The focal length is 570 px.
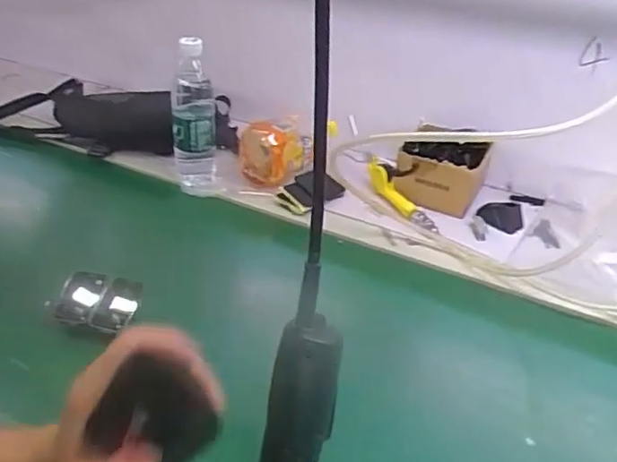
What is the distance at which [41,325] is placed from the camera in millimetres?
640

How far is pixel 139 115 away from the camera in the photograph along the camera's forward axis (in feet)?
3.31

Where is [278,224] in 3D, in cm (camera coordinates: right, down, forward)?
(-4.4, -1.0, 84.7)

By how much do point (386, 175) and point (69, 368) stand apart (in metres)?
0.53

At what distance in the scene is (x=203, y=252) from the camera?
0.85m

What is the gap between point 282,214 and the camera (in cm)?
87.1

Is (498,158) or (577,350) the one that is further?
(498,158)

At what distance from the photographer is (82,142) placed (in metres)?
0.99

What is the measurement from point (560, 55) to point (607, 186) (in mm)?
211

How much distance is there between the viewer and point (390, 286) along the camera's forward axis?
73.5cm

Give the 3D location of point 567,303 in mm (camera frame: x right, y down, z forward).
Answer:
(319, 90, 707)

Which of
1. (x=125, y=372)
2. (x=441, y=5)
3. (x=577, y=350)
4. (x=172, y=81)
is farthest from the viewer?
(x=172, y=81)

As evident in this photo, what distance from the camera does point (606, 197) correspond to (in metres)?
0.87

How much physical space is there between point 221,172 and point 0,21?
25.39 inches

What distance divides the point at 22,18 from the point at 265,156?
25.52 inches

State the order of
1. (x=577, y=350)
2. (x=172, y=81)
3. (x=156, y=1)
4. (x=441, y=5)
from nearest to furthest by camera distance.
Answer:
(x=577, y=350)
(x=441, y=5)
(x=156, y=1)
(x=172, y=81)

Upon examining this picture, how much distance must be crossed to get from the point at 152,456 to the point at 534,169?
32.19 inches

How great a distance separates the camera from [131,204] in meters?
0.92

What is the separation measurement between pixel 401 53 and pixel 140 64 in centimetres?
61.7

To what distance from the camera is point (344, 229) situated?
84.3 centimetres

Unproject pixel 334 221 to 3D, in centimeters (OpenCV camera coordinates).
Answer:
(3.8, -1.4, 86.0)

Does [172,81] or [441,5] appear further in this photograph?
[172,81]

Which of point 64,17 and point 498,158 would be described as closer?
point 498,158
